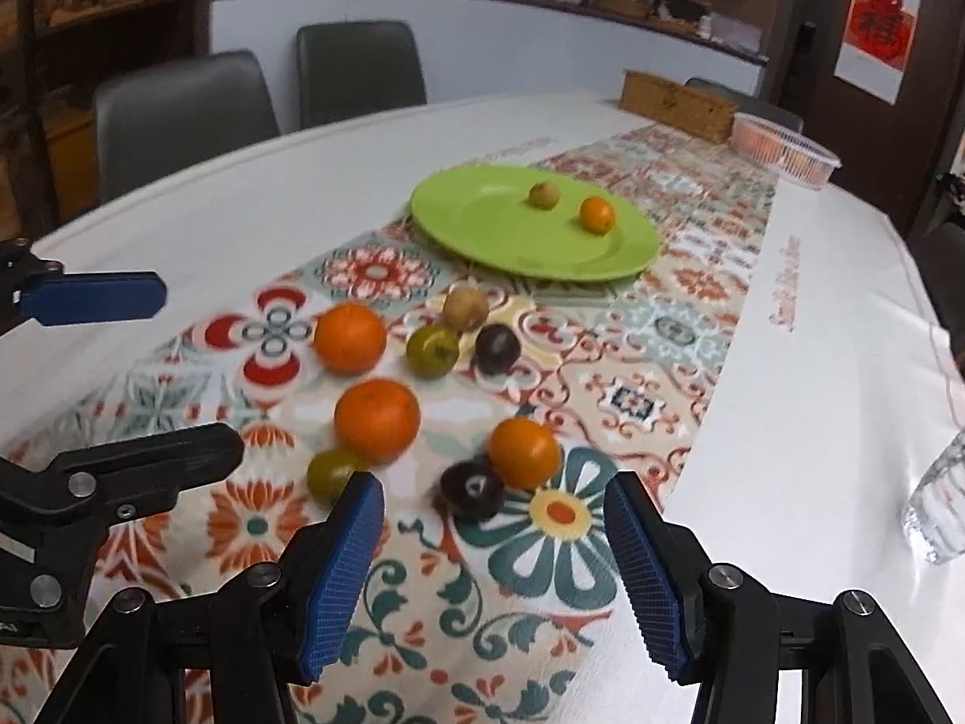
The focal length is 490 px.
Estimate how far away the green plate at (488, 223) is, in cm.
41.9
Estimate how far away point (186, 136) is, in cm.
72.3
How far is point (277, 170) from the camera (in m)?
0.484
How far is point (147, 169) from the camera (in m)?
0.685
